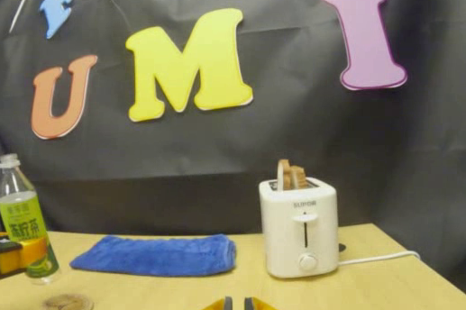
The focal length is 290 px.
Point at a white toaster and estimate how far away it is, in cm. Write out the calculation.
Pixel: (299, 228)
Opposite edges: (262, 230), (337, 225)
Size in the image = √((337 − 262)² + (230 − 225)²) = 75 px
True size ≈ 12.3 cm
Depth = focal length × true size ÷ size in the image = 290 × 12.3 ÷ 75 = 47.6 cm
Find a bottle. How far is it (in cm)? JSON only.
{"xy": [22, 216], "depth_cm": 26.2}
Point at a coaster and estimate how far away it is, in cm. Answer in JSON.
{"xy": [67, 306], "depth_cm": 34.4}
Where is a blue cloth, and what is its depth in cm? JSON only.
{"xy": [155, 255], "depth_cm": 56.5}
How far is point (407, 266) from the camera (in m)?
0.425
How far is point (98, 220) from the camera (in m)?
0.792
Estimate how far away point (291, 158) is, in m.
0.667
